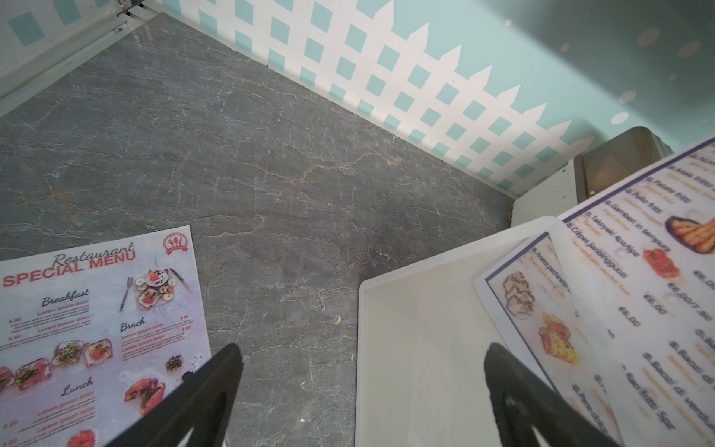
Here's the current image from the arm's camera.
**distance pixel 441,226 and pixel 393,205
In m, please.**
0.093

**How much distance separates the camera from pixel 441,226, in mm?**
425

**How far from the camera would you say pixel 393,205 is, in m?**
0.403

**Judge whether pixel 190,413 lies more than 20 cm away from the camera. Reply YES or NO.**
NO

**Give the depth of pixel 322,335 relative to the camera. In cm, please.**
27.8

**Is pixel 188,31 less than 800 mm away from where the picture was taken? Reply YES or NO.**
YES

